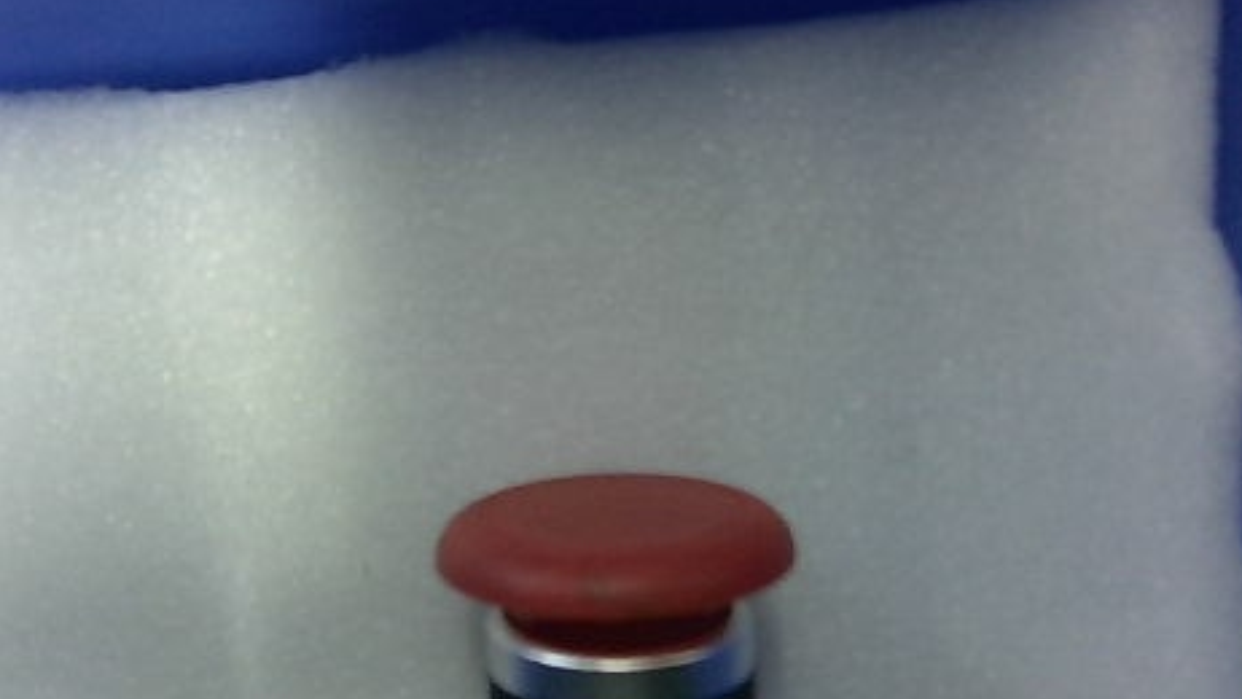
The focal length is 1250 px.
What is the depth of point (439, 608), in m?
0.159
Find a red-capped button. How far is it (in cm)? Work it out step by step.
Position in the image: (606, 552)
Opposite edges: (439, 552), (794, 552)
Size in the image = 794 - 439 = 355 px
Physical size ≈ 3.8 cm
Distance from the camera = focal length × physical size / size in the image = 1250 × 3.8 / 355 = 13.4 cm
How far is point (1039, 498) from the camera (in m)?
0.157
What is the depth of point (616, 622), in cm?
12.7
